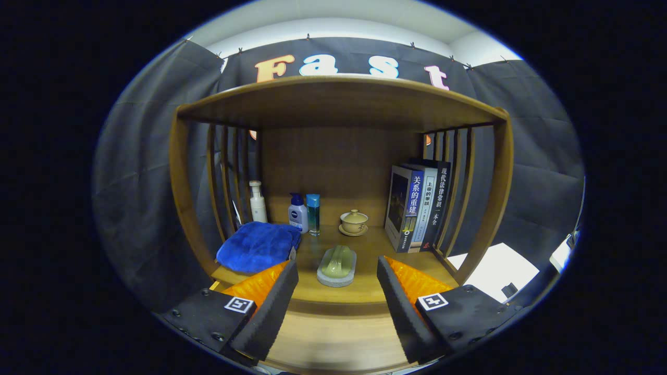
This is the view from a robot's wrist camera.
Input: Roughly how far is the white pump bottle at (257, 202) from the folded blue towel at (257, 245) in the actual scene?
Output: 18.0 centimetres
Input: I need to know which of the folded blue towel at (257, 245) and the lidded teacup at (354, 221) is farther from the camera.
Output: the lidded teacup
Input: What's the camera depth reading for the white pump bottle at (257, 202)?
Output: 47.8 centimetres
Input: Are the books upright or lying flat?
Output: Upright
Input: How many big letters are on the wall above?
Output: There are four big letters.
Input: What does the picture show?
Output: A two-jawed gripper faces a wooden shelf holding a blue towel, bottles, a lidded cup, a green item on a dish and some books, with colorful letters above.
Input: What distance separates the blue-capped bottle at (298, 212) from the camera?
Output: 50.3 centimetres
